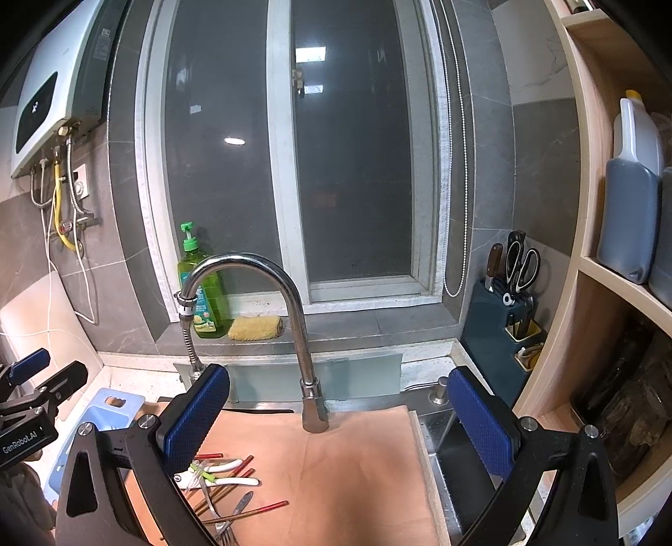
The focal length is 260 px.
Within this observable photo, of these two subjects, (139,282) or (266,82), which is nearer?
(266,82)

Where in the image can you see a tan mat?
(357, 461)

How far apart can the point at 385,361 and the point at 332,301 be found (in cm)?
24.5

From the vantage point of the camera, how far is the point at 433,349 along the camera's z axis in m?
0.581

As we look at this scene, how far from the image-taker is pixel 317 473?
12.60 inches

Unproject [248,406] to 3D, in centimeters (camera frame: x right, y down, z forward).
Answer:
(-18.6, 24.8, 48.6)

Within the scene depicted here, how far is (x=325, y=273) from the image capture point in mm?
649

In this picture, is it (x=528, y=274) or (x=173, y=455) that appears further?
(x=528, y=274)

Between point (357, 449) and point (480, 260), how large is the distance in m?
0.451

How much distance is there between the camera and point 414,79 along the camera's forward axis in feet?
1.518

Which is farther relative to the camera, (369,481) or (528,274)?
(528,274)

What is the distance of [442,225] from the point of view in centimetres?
57.5

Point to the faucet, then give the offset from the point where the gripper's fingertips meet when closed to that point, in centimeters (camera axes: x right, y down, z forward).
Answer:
(294, 319), offset (-6.0, 0.6, 22.8)

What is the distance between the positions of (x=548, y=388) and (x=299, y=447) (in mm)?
429

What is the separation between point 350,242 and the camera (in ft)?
2.046

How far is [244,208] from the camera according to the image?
557mm

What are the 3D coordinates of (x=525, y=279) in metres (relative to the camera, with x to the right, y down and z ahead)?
(0.359, -0.018, 0.396)

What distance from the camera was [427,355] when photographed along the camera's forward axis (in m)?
0.584

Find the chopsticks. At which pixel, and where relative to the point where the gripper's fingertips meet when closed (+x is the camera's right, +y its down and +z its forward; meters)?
(227, 490), offset (-0.168, 0.269, 0.149)

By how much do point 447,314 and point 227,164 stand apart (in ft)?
2.145
